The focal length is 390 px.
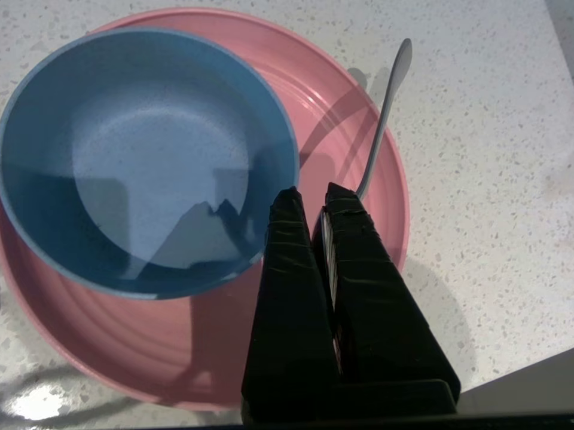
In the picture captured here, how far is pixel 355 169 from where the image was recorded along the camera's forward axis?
0.233 metres

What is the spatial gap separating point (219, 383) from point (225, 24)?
19.0 cm

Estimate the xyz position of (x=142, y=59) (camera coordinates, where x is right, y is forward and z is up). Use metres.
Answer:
(-0.067, 0.180, 0.072)

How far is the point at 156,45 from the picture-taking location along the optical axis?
17.3cm

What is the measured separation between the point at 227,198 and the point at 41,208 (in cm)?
8.5

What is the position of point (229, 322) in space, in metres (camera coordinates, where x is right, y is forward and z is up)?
(-0.030, 0.197, -0.055)

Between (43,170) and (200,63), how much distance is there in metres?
0.085

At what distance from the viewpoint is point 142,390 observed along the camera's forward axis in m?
0.164

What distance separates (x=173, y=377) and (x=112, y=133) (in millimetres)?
125

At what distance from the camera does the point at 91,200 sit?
0.624 feet

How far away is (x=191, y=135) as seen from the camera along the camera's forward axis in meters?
0.209

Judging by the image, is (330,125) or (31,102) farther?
(330,125)

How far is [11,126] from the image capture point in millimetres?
153

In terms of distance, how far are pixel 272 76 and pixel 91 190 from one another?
12.2cm

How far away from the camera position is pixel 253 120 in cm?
19.6

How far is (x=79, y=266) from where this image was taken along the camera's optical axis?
0.155m

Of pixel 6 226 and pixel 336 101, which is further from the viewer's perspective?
pixel 336 101

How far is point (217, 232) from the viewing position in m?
0.201

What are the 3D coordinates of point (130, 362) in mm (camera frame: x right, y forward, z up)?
(-71, 174, -67)

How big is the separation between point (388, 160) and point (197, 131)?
0.108 m

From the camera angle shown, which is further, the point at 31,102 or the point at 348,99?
the point at 348,99
